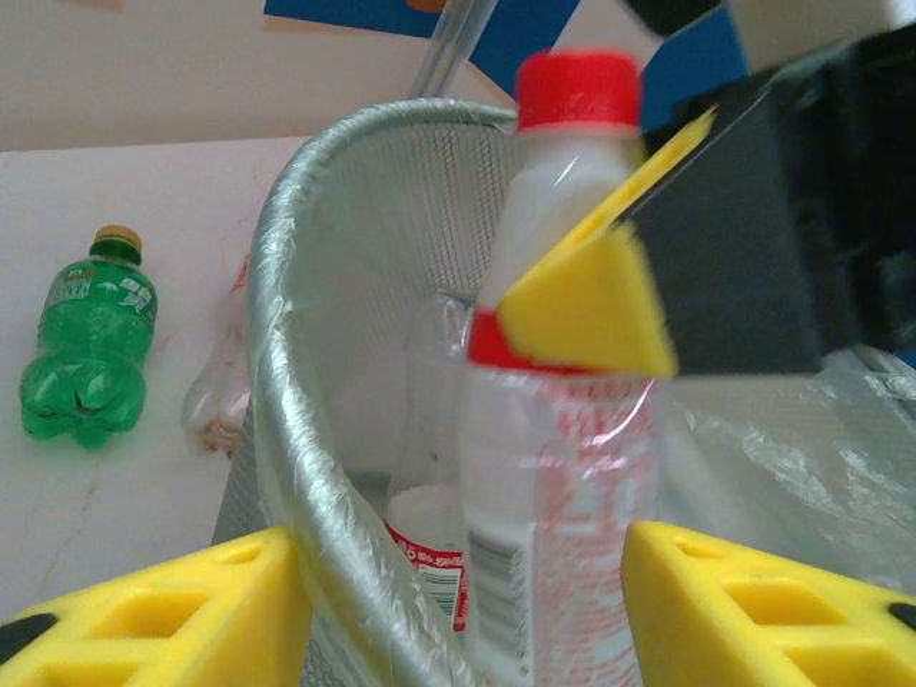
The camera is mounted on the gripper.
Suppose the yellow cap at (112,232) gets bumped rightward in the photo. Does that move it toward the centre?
yes
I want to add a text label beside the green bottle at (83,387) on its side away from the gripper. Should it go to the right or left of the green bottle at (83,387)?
left
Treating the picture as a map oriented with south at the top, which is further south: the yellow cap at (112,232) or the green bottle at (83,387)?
the yellow cap
